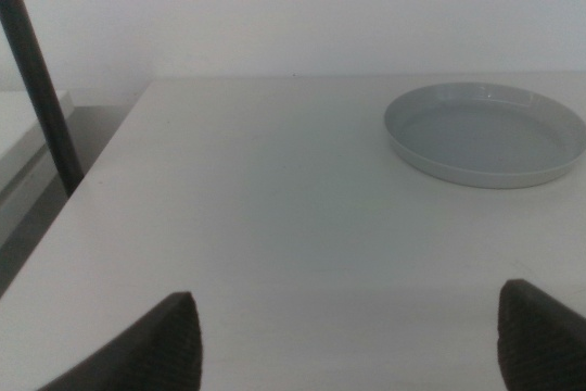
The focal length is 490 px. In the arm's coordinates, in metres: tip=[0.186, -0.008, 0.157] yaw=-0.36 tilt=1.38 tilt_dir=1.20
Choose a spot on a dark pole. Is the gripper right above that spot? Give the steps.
Dark pole: at (39, 98)
Going straight down, the gripper lands: below the picture
Error right in the picture ≈ -0.240 m
Error up in the picture ≈ 0.300 m
Picture right, in the arm's axes = (cos(yaw), sin(yaw)) = (cos(-0.36), sin(-0.36)) = (0.936, -0.352)
Picture up, in the arm's axes = (-sin(yaw), cos(yaw)) = (0.352, 0.936)
Move = error right × picture right + error up × picture up = -0.240 × (0.936, -0.352) + 0.300 × (0.352, 0.936) = (-0.119, 0.365) m
New position = tip + move = (0.186, -0.008) + (-0.119, 0.365) = (0.067, 0.357) m
Length of the move = √((-0.119)² + 0.365²) = 0.384 m
Lined up (within 0.02 m)? 0.384 ≥ 0.02, so no
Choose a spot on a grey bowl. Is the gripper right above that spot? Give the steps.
Grey bowl: at (486, 133)
Going straight down, the gripper lands: below the picture
Error right in the picture ≈ 0.151 m
Error up in the picture ≈ 0.357 m
Picture right, in the arm's axes = (cos(yaw), sin(yaw)) = (cos(-0.36), sin(-0.36)) = (0.936, -0.352)
Picture up, in the arm's axes = (-sin(yaw), cos(yaw)) = (0.352, 0.936)
Move = error right × picture right + error up × picture up = 0.151 × (0.936, -0.352) + 0.357 × (0.352, 0.936) = (0.267, 0.281) m
New position = tip + move = (0.186, -0.008) + (0.267, 0.281) = (0.453, 0.273) m
Length of the move = √(0.267² + 0.281²) = 0.388 m
Lined up (within 0.02 m)? 0.388 ≥ 0.02, so no
